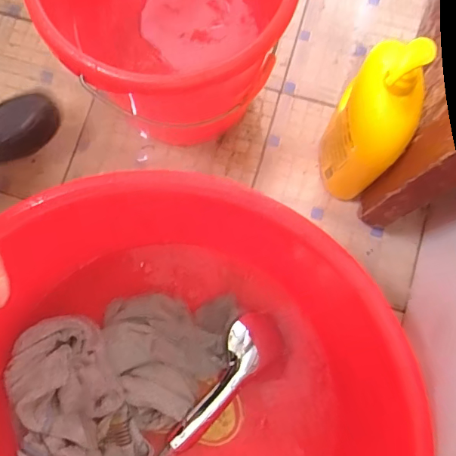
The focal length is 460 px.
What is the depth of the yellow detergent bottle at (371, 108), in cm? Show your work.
Opposite edges: (422, 36), (340, 200)
True span ≈ 23.7 cm
Apparent span = √((422 − 340)² + (200 − 36)²) = 183 px
Distance = focal length × true span / apparent span = 460 × 23.7 / 183 = 59.6 cm
